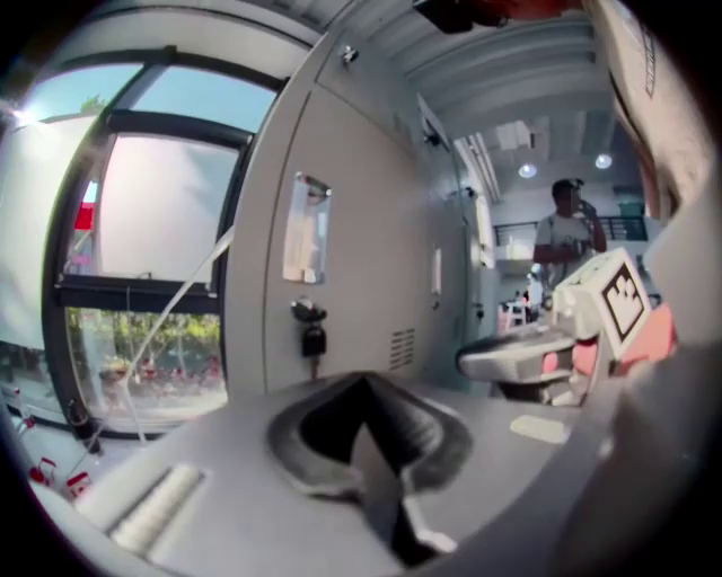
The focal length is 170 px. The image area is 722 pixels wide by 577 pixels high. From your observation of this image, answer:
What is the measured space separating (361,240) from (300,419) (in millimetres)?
188

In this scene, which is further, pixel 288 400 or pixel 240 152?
pixel 240 152

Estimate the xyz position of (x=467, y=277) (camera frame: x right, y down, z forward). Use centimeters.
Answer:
(36.2, -3.6, 53.5)

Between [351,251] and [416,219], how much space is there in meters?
0.180

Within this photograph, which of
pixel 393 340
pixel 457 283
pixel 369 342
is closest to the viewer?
pixel 369 342

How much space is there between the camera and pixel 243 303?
11.9cm

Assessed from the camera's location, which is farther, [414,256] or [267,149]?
[414,256]

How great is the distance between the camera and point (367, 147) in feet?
0.692

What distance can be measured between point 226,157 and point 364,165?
0.925 meters

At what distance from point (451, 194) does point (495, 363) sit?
1.762 feet

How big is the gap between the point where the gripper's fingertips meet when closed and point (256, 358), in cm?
9.9

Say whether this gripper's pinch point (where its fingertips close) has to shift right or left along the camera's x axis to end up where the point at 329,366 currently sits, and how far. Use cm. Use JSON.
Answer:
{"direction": "left", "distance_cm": 4.4}

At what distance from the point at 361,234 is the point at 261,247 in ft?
0.386

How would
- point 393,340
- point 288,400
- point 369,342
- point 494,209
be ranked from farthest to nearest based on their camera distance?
point 494,209 → point 393,340 → point 369,342 → point 288,400

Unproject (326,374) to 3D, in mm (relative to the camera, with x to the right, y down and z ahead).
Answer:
(-40, 94, 171)

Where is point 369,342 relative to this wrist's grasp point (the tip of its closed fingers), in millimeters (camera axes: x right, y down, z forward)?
(0, 17, 106)

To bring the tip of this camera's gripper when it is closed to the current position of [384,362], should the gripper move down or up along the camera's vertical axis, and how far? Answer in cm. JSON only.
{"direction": "down", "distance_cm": 5.6}

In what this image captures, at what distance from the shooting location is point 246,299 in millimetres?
121

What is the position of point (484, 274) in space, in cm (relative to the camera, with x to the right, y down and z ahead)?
(61.2, -7.0, 75.0)

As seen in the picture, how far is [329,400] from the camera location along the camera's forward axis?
0.073m

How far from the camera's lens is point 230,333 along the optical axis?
111mm

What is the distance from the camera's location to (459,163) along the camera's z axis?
61.3 cm

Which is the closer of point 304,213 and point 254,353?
point 254,353

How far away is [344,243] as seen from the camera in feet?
0.614

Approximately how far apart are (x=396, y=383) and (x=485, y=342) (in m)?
0.130

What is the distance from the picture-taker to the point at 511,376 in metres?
0.106

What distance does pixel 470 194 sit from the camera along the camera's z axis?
54.5 cm
